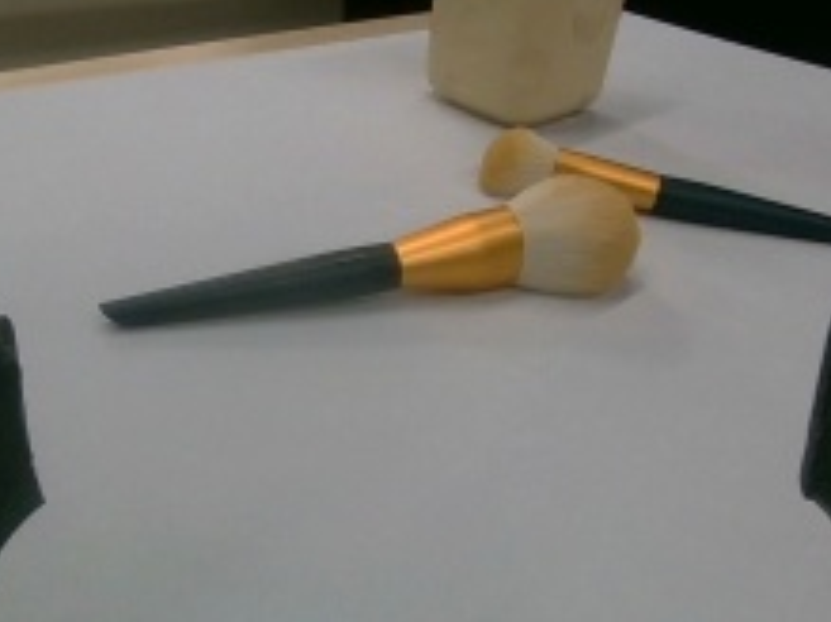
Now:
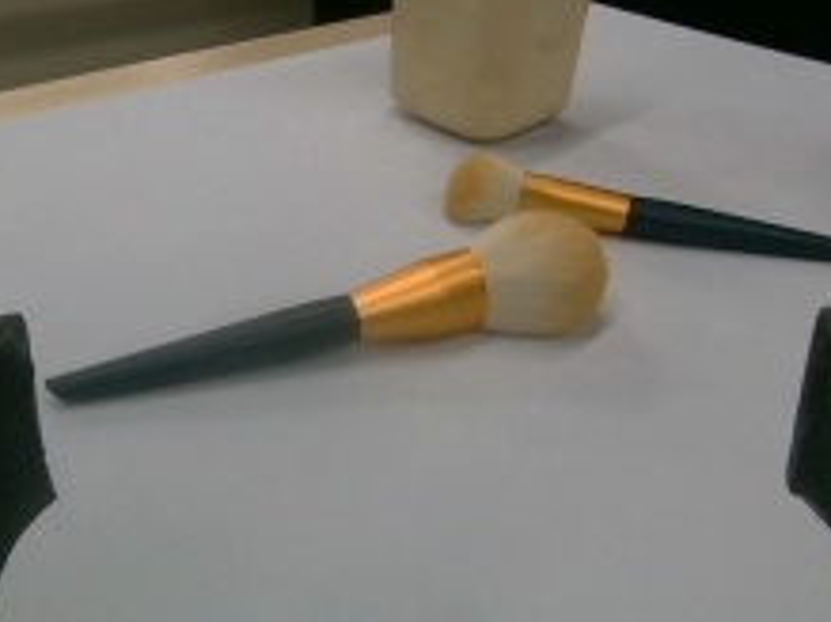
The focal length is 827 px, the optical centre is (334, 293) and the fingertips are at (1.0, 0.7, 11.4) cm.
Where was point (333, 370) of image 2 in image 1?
[372, 313]
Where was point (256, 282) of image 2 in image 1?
[297, 234]
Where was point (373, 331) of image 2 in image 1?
[413, 278]
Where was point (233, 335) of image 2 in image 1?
[278, 274]
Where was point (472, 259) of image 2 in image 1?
[510, 216]
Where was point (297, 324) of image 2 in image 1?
[341, 266]
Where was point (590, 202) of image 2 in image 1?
[621, 180]
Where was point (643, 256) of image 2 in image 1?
[672, 232]
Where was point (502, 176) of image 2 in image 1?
[538, 150]
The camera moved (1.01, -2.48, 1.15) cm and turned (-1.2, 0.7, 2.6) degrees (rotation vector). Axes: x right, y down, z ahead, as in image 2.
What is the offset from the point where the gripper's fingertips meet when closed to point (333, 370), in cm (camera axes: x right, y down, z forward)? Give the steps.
Match in image 1: (372, 313)
Lens distortion: small
Corrected for the turn = (372, 313) rotated by (1.2, -0.7, -2.6) degrees = (362, 294)
Parallax in y = 294 − 370 = -76 px
Pixels from centre = 294 − 293 = 1 px
Depth = (focal length × move down − pixels from centre × move ahead) ÷ parallax = (827 × (-2.48) − 1 × 1.15) ÷ (-76) = (-2050.96 − 1.15) ÷ (-76) = -2052.11 ÷ (-76) = 27.0 cm
Right of the camera = (x − centre x) × depth ÷ focal length = (333 − 334) × 27.0 ÷ 827 = 0.0 cm
Down from the camera = (y − centre y) × depth ÷ focal length = (370 − 293) × 27.0 ÷ 827 = 2.5 cm
From the fingertips = (right, down, depth) − fingertips = (0.0, 2.5, 27.0) − (1.0, 0.7, 11.4) = (-1.0, 1.8, 15.6) cm
Would the fingertips close on that exact spot? no
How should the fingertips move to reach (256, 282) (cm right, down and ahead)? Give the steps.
Match in image 1: (297, 234)
Lens distortion: small
Corrected for the turn = (297, 234) rotated by (1.2, -0.7, -2.6) degrees = (284, 218)
Parallax in y = 218 − 282 = -64 px
Pixels from centre = 218 − 293 = -75 px
Depth = (focal length × move down − pixels from centre × move ahead) ÷ parallax = (827 × (-2.48) − (-75) × 1.15) ÷ (-64) = (-2050.96 − (-86.25)) ÷ (-64) = -1964.71 ÷ (-64) = 30.7 cm
Right of the camera = (x − centre x) × depth ÷ focal length = (256 − 334) × 30.7 ÷ 827 = -2.9 cm
Down from the camera = (y − centre y) × depth ÷ focal length = (282 − 293) × 30.7 ÷ 827 = -0.4 cm
From the fingertips = (right, down, depth) − fingertips = (-2.9, -0.4, 30.7) − (1.0, 0.7, 11.4) = (-3.9, -1.1, 19.3) cm
Would the fingertips close on that exact spot? no
